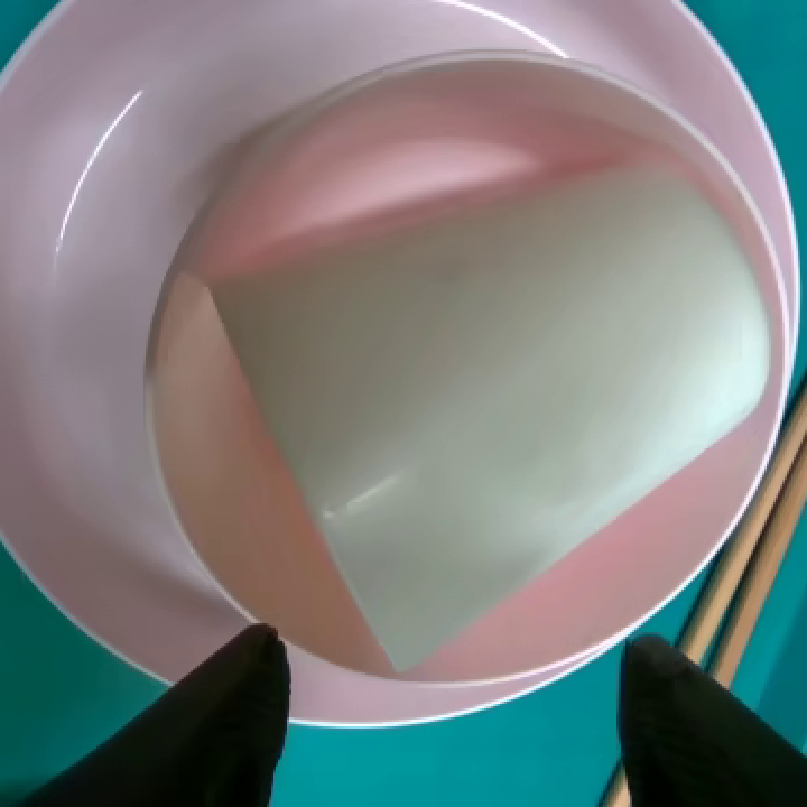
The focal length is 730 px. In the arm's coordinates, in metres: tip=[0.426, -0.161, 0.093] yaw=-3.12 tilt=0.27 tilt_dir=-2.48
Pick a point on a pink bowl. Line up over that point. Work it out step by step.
Pink bowl: at (458, 126)
Spot straight below the gripper: (371, 432)
Error right in the image ≈ 0.016 m
Error up in the image ≈ 0.071 m
Image right, in the arm's axes = (cos(yaw), sin(yaw)) = (cos(-3.12), sin(-3.12)) = (-1.000, -0.022)
Image up, in the arm's axes = (-sin(yaw), cos(yaw)) = (0.022, -1.000)
Move = error right × image right + error up × image up = 0.016 × (-1.000, -0.022) + 0.071 × (0.022, -1.000) = (-0.014, -0.071) m
Target = tip + move = (0.426, -0.161) + (-0.014, -0.071) = (0.412, -0.232) m
Length of the move = √((-0.014)² + (-0.071)²) = 0.072 m
Already lined up (within 0.02 m)? 0.072 ≥ 0.02, so no
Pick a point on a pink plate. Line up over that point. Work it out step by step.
Pink plate: at (137, 86)
Spot straight below the gripper: (371, 432)
Error right in the image ≈ -0.045 m
Error up in the image ≈ 0.078 m
Image right, in the arm's axes = (cos(yaw), sin(yaw)) = (cos(-3.12), sin(-3.12)) = (-1.000, -0.022)
Image up, in the arm's axes = (-sin(yaw), cos(yaw)) = (0.022, -1.000)
Move = error right × image right + error up × image up = -0.045 × (-1.000, -0.022) + 0.078 × (0.022, -1.000) = (0.047, -0.077) m
Target = tip + move = (0.426, -0.161) + (0.047, -0.077) = (0.473, -0.238) m
Length of the move = √(0.047² + (-0.077)²) = 0.090 m
Already lined up (within 0.02 m)? 0.090 ≥ 0.02, so no
